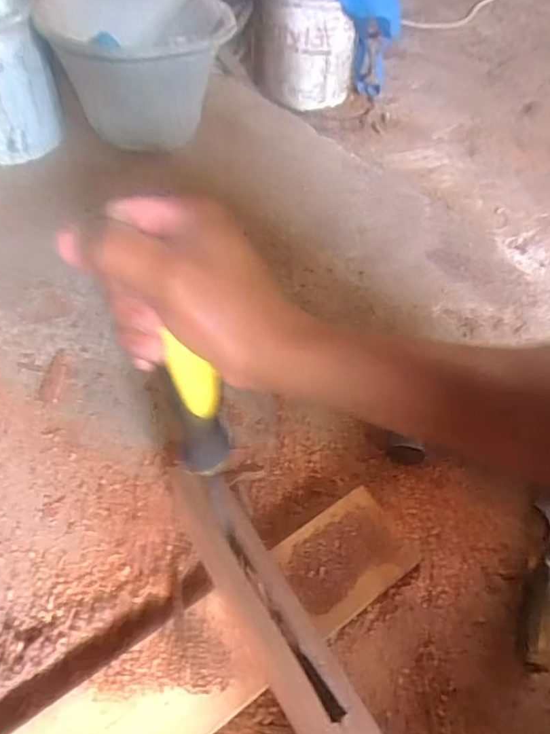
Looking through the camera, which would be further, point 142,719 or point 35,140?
point 35,140

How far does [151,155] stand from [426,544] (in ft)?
2.244

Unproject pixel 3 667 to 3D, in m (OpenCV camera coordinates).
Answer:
(-0.206, 0.229, 0.418)

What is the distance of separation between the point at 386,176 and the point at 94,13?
1.697ft

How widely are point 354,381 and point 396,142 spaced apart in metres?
0.851

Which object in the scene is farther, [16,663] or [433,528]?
[433,528]

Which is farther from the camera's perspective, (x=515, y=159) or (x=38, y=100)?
(x=515, y=159)

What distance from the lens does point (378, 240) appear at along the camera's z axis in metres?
0.760

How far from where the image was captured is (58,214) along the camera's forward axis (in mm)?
754

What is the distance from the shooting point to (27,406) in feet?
1.860

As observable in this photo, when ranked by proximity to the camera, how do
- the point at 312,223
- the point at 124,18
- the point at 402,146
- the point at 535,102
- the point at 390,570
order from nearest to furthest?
1. the point at 390,570
2. the point at 312,223
3. the point at 124,18
4. the point at 402,146
5. the point at 535,102

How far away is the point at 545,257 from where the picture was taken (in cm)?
81.2

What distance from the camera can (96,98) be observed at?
0.779 meters

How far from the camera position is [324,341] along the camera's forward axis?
0.265 m

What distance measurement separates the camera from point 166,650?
0.412 m

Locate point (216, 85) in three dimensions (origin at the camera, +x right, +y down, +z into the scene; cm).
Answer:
(-10.5, -51.2, 99.1)

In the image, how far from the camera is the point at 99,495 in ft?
1.679

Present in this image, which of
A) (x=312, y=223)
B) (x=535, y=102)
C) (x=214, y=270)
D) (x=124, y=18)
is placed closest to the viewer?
(x=214, y=270)

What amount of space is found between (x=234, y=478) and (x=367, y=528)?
134 millimetres

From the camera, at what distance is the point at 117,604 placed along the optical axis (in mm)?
450

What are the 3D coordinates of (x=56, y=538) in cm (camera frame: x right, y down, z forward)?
(-19.4, 15.3, 48.8)

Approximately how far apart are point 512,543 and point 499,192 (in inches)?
25.64

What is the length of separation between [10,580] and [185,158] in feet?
2.105
